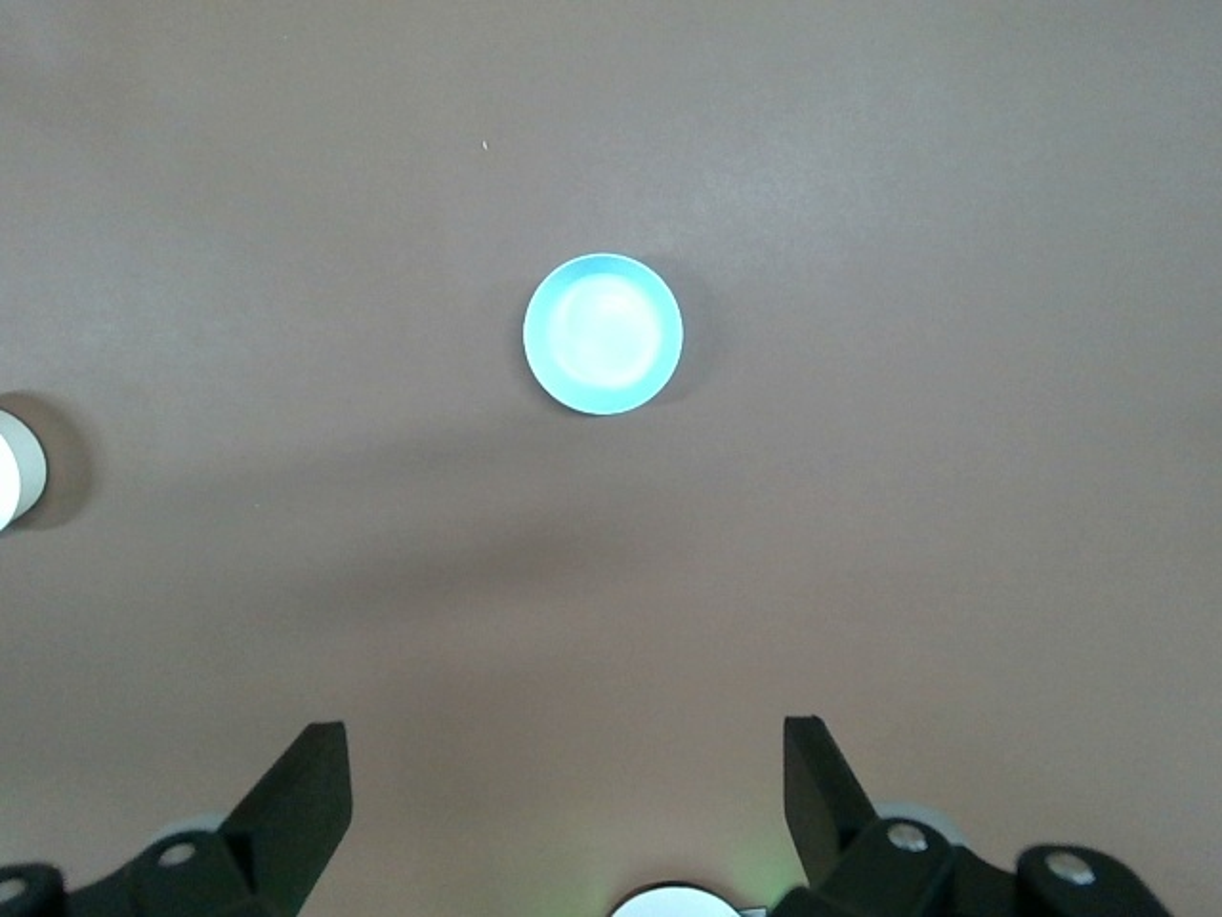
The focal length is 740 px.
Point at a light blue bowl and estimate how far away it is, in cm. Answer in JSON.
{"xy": [604, 323], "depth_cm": 58.4}
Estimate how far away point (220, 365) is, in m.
0.612
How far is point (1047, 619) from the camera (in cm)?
63.7
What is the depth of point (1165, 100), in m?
0.548
